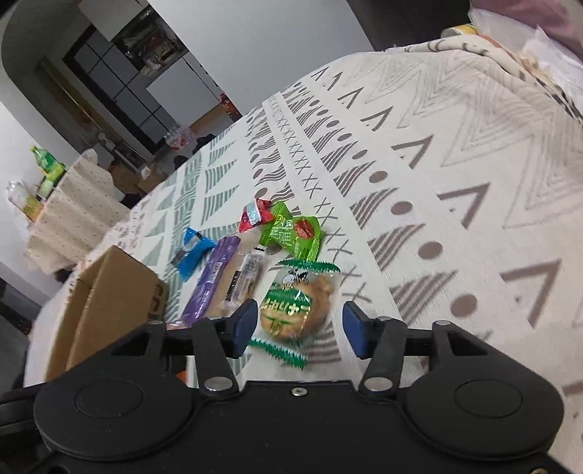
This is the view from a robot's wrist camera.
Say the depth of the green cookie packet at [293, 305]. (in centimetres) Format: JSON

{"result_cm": 19.0}

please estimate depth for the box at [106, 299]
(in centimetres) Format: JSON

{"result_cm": 23.2}

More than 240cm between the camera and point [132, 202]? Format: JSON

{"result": false}

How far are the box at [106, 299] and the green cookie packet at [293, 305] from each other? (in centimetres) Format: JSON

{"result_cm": 20.7}

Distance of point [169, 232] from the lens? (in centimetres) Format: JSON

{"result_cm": 43.7}

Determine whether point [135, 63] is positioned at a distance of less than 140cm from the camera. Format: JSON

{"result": false}

